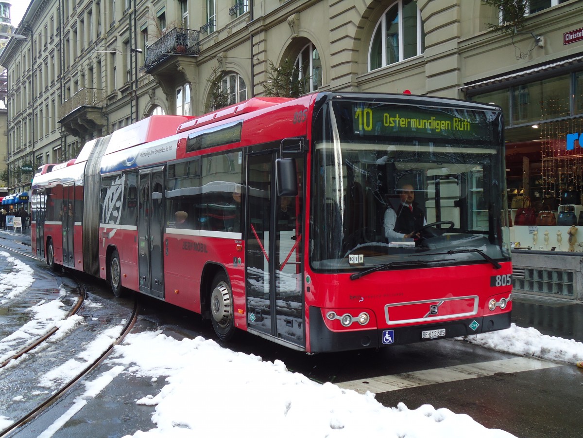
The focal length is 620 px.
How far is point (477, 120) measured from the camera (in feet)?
20.9

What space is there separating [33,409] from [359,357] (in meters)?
3.40

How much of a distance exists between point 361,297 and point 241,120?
277 cm

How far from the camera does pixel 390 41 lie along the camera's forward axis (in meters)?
15.8

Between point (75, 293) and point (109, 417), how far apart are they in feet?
27.2

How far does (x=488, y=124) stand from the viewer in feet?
21.1

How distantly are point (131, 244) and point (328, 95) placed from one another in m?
6.29

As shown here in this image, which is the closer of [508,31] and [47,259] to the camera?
[508,31]

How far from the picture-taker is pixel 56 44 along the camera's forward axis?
4962cm

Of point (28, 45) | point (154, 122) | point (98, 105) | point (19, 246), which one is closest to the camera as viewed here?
point (154, 122)

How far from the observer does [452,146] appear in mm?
6191

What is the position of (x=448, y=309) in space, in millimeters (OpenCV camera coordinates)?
(1541, 886, 6094)

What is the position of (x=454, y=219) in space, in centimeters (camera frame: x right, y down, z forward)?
(161, 1, 615)

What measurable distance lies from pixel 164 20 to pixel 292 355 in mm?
25164

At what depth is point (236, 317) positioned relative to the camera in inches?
284

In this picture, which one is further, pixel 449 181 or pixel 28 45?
pixel 28 45

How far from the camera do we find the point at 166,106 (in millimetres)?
28547

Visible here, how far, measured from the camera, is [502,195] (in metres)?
6.50

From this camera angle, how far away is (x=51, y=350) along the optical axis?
7.43 m

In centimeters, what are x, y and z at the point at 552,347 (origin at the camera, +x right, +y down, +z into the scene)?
(291, 144, 693)

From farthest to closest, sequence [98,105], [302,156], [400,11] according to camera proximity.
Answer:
[98,105]
[400,11]
[302,156]

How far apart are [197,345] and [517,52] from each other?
8.66 meters

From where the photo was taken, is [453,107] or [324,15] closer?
[453,107]
